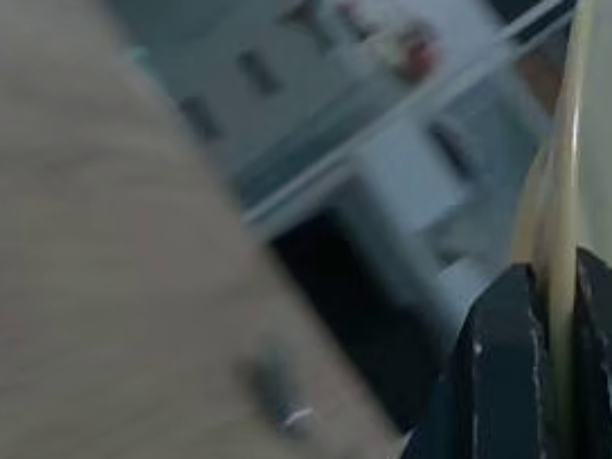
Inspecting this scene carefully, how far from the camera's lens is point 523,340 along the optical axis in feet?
0.282

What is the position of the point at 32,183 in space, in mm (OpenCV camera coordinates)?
(-131, -23, 479)

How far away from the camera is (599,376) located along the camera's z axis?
0.079 metres

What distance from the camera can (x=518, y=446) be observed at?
0.244 ft

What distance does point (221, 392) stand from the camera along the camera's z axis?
1.637 ft

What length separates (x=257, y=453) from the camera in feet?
1.607

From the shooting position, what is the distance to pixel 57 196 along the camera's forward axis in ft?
1.611

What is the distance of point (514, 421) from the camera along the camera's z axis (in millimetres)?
77

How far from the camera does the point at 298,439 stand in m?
0.542

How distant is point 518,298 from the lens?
9.4 cm

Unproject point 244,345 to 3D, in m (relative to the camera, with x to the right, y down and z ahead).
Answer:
(-0.035, 0.068, 0.567)
